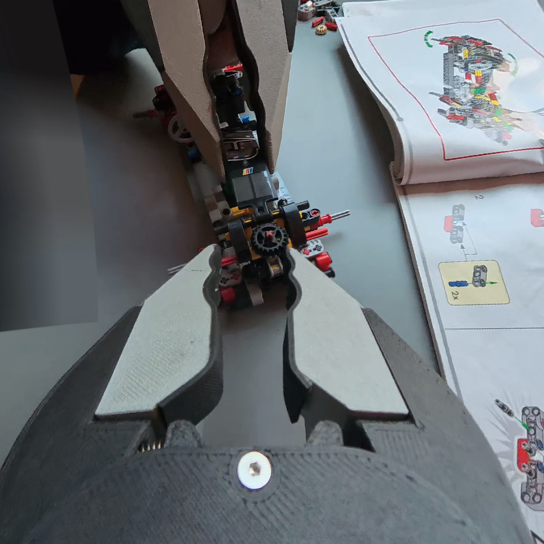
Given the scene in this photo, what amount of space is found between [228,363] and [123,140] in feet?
0.788

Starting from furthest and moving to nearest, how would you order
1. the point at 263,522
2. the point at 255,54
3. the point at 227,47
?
1. the point at 227,47
2. the point at 255,54
3. the point at 263,522

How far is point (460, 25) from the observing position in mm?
301

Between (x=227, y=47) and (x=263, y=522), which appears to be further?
(x=227, y=47)

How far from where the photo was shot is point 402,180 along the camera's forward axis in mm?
221

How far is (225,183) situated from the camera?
0.183 meters

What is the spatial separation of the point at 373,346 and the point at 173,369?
0.056m

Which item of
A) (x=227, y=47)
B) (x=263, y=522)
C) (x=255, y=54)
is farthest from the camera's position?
(x=227, y=47)

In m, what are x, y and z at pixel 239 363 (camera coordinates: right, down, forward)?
(-0.022, 0.059, 0.178)

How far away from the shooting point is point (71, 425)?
5.6 centimetres

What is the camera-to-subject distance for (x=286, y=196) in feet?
0.688

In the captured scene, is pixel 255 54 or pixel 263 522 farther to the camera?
pixel 255 54

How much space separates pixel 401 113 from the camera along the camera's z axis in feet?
0.736

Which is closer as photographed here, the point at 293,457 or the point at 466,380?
the point at 293,457

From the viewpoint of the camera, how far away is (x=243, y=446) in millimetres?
158

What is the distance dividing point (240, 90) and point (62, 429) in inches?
9.28

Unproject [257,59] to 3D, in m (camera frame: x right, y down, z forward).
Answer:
(-0.009, -0.116, 0.156)

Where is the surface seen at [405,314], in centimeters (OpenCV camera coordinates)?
(8.5, 2.8, 18.9)

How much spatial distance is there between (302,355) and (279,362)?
106 millimetres

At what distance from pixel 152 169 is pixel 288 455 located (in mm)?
264

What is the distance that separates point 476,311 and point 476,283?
2.0cm

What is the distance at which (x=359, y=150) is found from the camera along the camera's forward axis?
0.822 ft

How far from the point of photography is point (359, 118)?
26.7 centimetres
